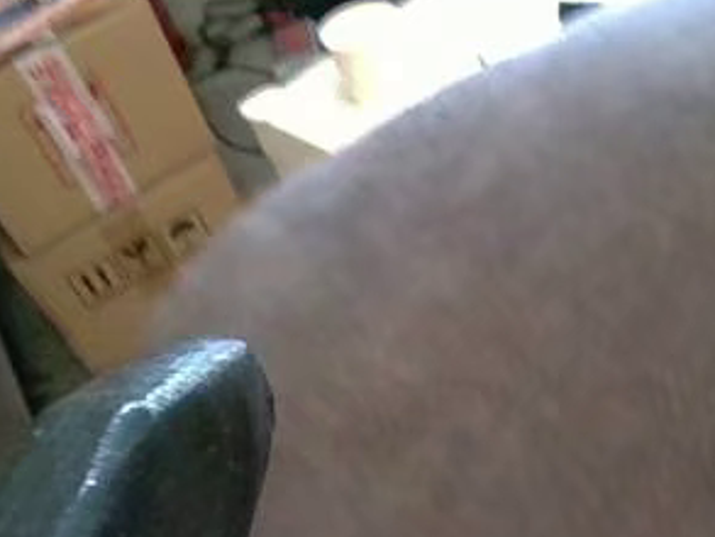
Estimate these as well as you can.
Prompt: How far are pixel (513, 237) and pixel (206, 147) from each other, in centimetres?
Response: roughly 76.1 centimetres

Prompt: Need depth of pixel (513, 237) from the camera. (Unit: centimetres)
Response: roughly 33.6 centimetres

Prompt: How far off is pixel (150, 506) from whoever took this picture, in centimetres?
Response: roughly 7.1 centimetres

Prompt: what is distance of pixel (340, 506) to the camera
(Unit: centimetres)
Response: roughly 30.9 centimetres

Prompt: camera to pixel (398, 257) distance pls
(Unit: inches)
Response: roughly 13.5 inches

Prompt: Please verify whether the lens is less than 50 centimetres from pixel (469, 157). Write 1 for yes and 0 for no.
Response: 1

